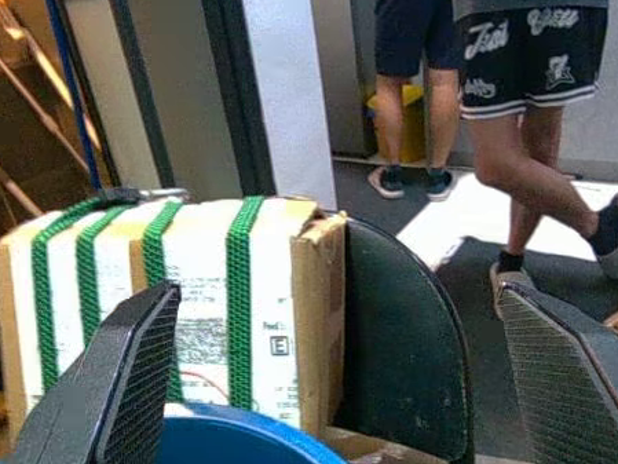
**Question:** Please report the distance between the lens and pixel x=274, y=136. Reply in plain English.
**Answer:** It's 100.2 cm away.

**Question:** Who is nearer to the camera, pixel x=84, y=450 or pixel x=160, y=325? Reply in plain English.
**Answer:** Closer: pixel x=84, y=450

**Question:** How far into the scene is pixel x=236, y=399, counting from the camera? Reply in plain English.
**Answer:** 35.0 cm or so.

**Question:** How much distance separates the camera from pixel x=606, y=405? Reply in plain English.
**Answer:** 7.6 cm from the camera.

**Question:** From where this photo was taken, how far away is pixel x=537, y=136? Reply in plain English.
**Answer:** 109.5 cm or so.

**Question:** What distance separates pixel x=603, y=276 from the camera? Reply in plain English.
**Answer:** Around 127.6 cm.

